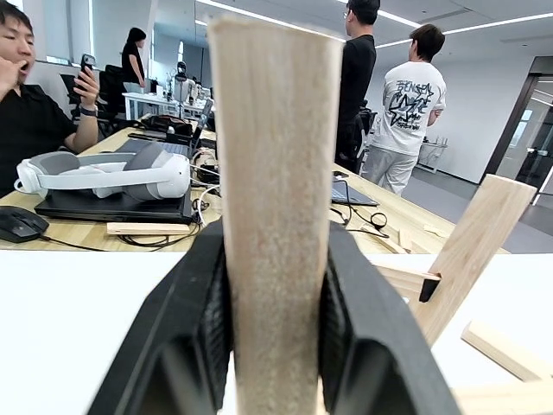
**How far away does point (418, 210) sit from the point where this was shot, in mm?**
933

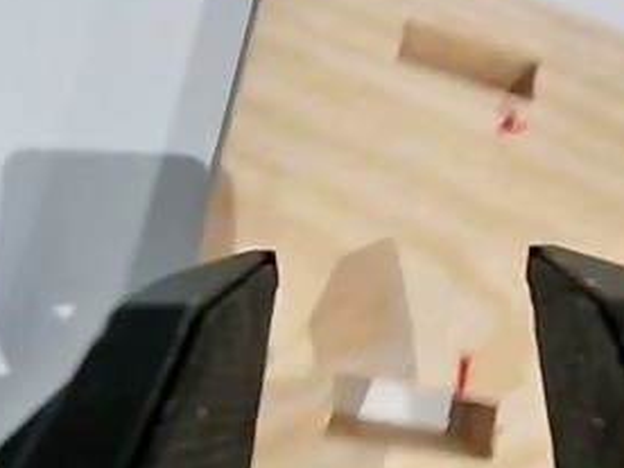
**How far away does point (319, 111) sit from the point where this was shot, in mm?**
154

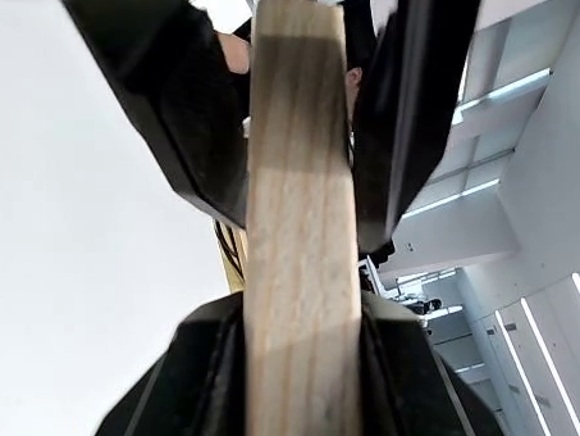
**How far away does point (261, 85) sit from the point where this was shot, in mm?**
94

